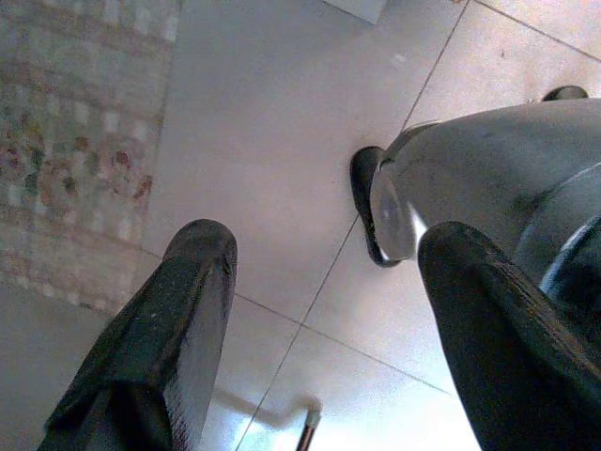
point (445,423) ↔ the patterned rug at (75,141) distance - 817 millimetres
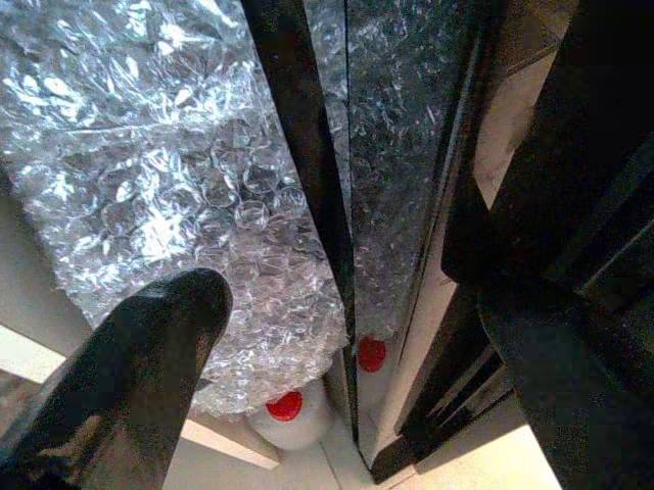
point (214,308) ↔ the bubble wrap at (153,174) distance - 35 millimetres
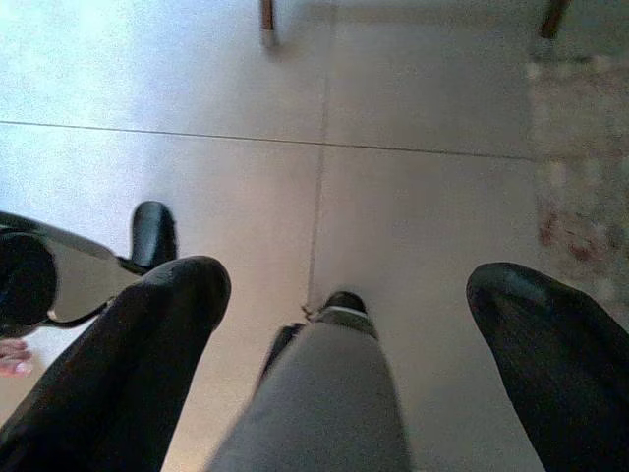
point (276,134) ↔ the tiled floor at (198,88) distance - 149 millimetres
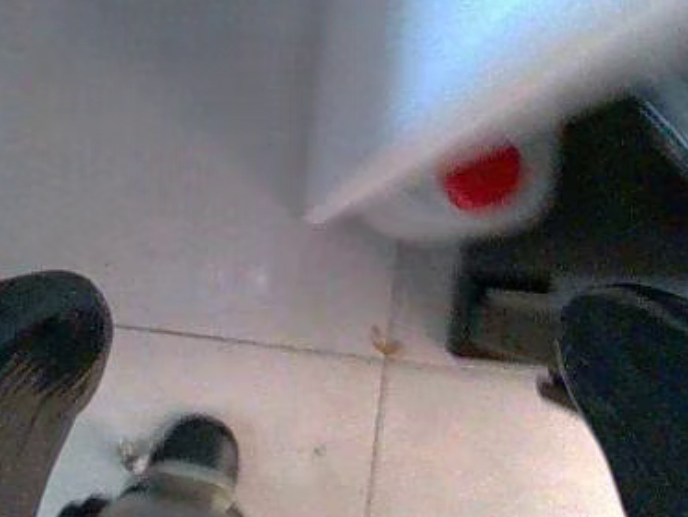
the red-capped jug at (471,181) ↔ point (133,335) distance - 329 millimetres
